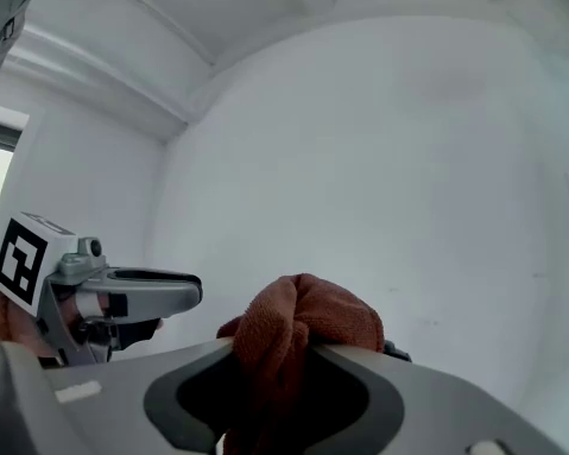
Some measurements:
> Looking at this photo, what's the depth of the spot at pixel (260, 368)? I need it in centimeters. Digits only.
6.8
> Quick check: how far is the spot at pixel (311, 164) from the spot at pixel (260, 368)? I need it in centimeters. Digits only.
67.6
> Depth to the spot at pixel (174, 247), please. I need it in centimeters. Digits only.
92.8
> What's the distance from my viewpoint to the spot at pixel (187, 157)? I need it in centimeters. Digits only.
108.2
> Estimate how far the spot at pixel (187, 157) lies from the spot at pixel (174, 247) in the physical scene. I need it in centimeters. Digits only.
60.2
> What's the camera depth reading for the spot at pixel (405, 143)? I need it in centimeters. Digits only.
52.9
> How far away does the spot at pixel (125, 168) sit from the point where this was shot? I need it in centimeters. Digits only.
104.8
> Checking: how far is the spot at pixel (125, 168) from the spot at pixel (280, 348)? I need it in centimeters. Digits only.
160.8
